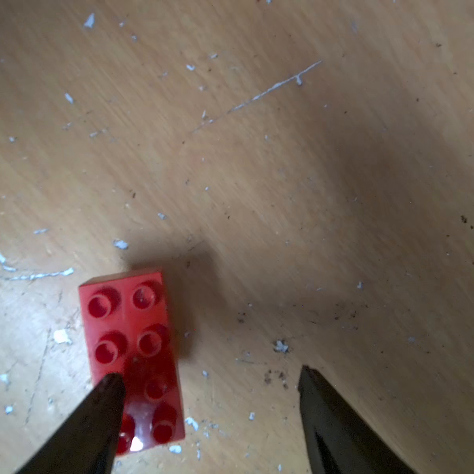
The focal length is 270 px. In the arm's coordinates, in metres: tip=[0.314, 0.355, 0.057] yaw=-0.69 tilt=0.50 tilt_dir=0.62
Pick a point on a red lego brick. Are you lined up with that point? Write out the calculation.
Red lego brick: pixel (125, 310)
Where the gripper would land: (192, 338)
Error right in the image: about -0.029 m
Error up in the image: about 0.024 m
Image right, in the arm's axes = (cos(yaw), sin(yaw)) = (cos(-0.69), sin(-0.69)) = (0.771, -0.637)
Image up, in the arm's axes = (-sin(yaw), cos(yaw)) = (0.637, 0.771)
Move = error right * image right + error up * image up = -0.029 * (0.771, -0.637) + 0.024 * (0.637, 0.771) = (-0.007, 0.037) m
Target = tip + move = (0.314, 0.355) + (-0.007, 0.037) = (0.307, 0.392) m
Distance to move = sqrt((-0.007)^2 + 0.037^2) = 0.038 m
Lined up (within 0.02 m)? 0.038 >= 0.02, so no
